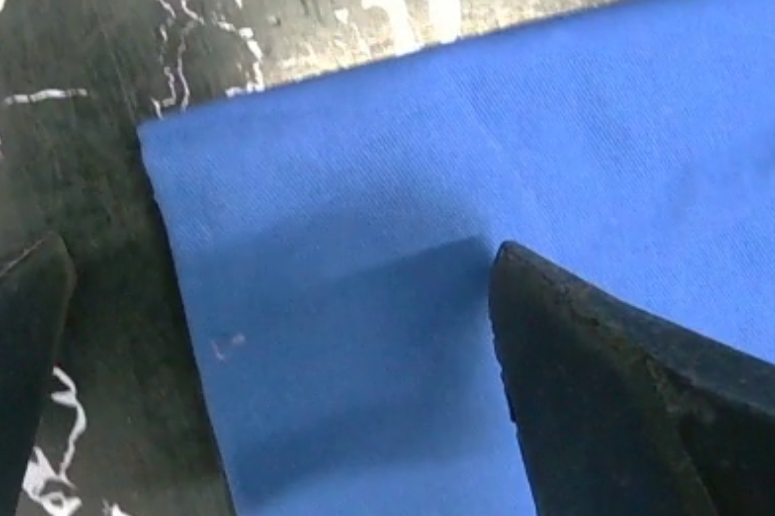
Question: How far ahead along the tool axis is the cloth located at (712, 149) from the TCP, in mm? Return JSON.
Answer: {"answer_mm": 23}

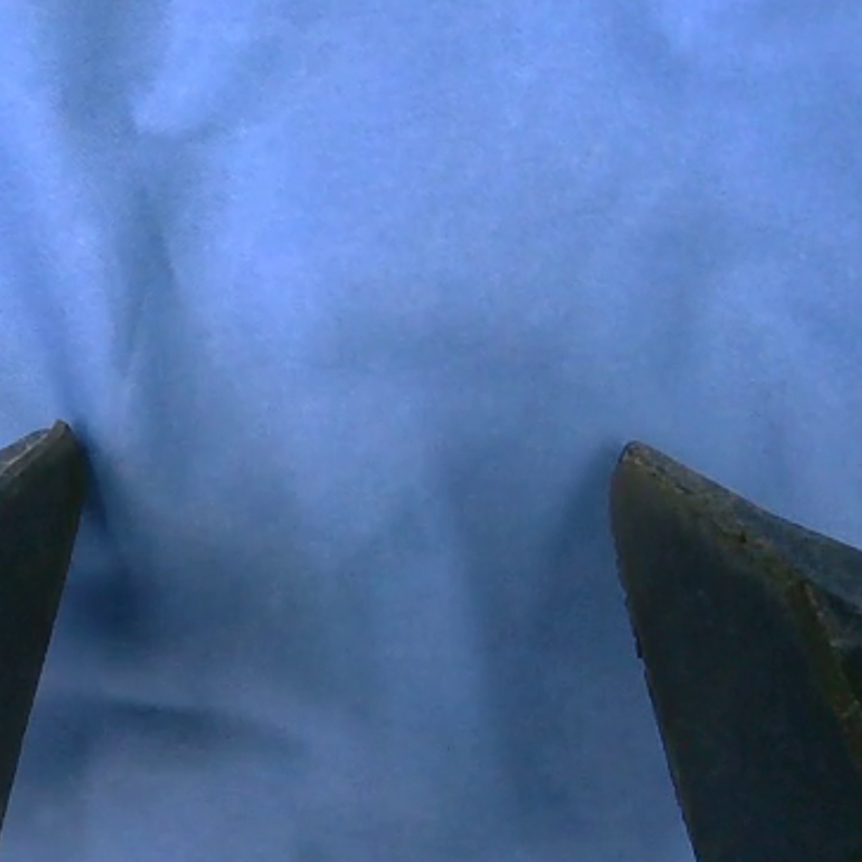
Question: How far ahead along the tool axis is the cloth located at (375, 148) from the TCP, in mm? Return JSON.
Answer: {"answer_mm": 35}

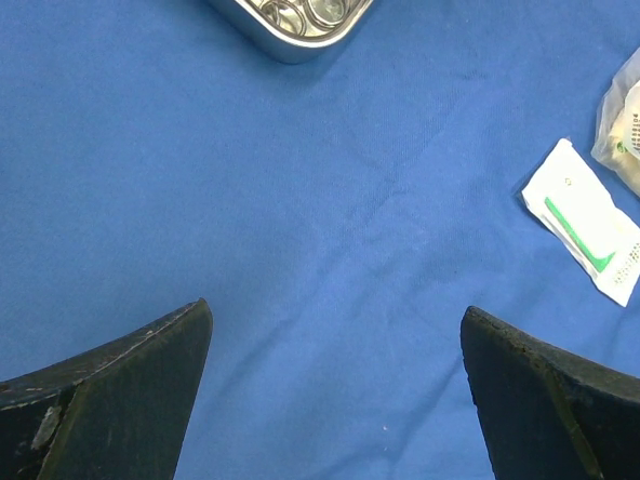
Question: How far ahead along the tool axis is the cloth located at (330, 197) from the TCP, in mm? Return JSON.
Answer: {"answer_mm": 114}

